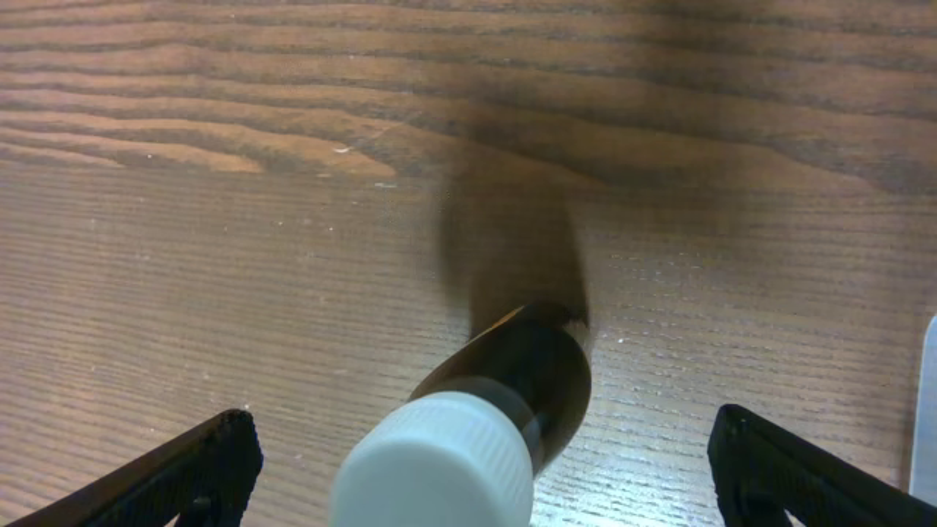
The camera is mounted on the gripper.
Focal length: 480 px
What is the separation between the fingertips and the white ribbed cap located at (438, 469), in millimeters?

Around 14 millimeters to the white ribbed cap located at (438, 469).

